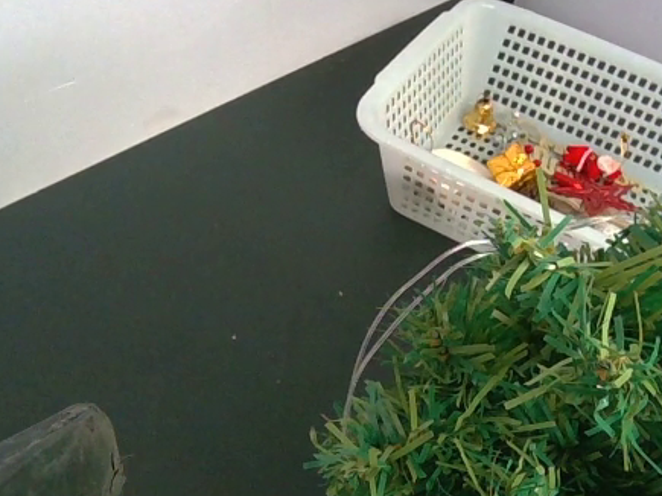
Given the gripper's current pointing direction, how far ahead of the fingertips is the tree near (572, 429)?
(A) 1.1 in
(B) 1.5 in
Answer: B
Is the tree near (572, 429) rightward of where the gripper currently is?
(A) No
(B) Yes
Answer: B
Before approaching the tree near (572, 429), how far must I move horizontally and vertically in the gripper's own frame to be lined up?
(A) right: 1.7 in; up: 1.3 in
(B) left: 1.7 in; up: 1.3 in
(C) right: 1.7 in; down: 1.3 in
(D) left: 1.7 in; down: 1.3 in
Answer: C
